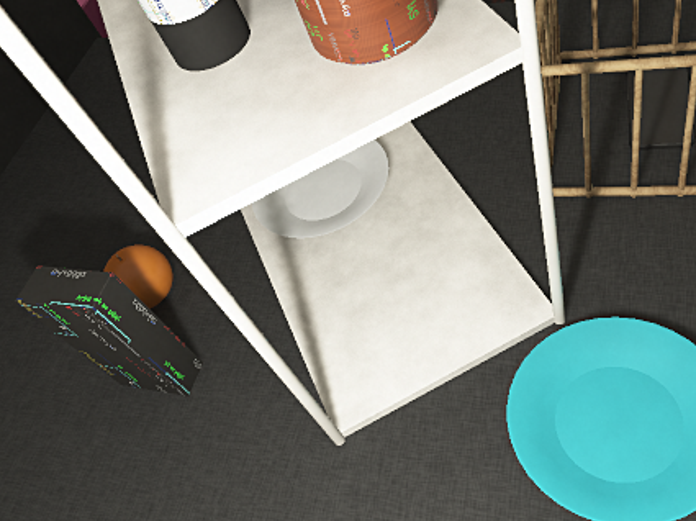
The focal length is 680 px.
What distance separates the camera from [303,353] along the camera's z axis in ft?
2.34

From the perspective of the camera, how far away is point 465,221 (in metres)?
0.75

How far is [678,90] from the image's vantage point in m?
0.77

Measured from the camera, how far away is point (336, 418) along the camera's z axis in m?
0.66

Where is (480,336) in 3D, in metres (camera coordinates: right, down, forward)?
(0.130, 0.074, 0.661)

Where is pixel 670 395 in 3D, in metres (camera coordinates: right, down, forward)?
(0.280, 0.117, 0.580)

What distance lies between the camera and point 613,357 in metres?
0.61

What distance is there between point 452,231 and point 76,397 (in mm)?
460

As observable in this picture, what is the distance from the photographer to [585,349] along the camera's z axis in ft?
2.03

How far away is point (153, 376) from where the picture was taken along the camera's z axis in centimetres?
71.2

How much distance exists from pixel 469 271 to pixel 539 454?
208mm

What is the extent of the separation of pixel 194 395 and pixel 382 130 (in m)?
0.43

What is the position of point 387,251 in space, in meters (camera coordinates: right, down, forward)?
(0.044, -0.010, 0.758)

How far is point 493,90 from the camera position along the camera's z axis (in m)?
0.87

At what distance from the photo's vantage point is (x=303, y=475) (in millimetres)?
646
